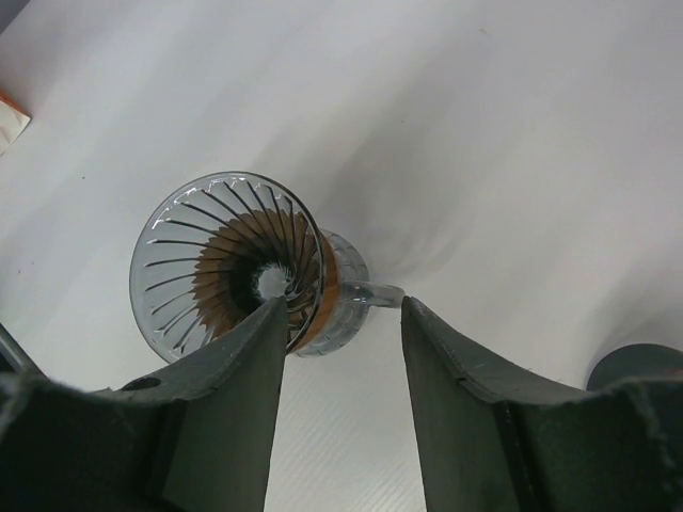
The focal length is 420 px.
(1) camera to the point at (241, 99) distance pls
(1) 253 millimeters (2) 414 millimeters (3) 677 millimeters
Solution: (2)
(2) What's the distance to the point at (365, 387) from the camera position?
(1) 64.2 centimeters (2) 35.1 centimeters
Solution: (2)
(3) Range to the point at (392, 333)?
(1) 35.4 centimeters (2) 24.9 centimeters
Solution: (1)
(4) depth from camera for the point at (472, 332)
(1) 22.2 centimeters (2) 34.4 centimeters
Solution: (2)
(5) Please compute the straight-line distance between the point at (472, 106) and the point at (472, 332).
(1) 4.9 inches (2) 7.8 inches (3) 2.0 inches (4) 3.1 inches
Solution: (2)
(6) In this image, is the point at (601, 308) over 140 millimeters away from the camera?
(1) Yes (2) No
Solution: (1)
